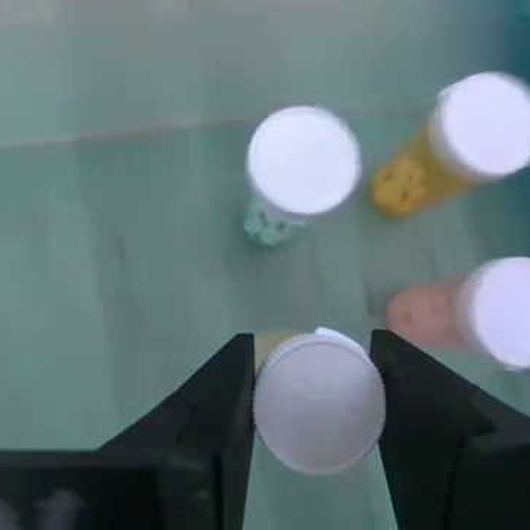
Tell me the width of the round white cap at x=318, y=389 in the real world. (in centimeters) Number only.
2.2

